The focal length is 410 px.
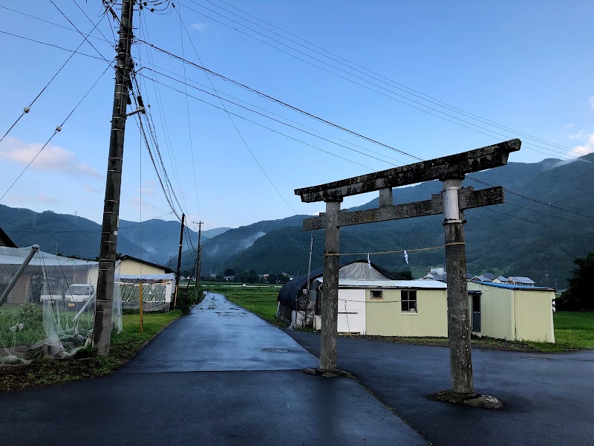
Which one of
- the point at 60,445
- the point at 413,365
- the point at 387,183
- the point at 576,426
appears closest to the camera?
the point at 60,445

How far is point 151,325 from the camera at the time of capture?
69.3 ft

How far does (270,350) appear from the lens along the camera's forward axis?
46.3ft

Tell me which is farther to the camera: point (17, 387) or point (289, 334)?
point (289, 334)

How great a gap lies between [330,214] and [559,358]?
38.2 ft

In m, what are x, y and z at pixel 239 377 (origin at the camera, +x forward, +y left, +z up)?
(9.20, 1.30, -3.51)

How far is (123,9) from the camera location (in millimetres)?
12422

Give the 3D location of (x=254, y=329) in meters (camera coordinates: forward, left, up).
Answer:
(21.72, 2.28, -5.70)

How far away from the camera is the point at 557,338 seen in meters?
25.0

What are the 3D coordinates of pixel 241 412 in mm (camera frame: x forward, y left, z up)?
(6531, 890, -3053)

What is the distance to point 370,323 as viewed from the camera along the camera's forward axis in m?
22.9

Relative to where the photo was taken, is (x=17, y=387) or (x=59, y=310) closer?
(x=17, y=387)

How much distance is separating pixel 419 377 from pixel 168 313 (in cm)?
2558

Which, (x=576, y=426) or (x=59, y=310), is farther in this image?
(x=59, y=310)

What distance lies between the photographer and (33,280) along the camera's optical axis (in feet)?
33.3

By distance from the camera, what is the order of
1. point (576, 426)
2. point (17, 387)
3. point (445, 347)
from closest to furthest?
point (576, 426)
point (17, 387)
point (445, 347)

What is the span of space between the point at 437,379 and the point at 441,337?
46.5 ft

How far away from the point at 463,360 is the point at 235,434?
182 inches

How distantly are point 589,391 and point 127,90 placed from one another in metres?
14.4

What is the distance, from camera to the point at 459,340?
25.8ft

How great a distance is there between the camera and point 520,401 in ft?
25.6

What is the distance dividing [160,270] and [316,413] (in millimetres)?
41602

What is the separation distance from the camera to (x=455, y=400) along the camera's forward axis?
752cm
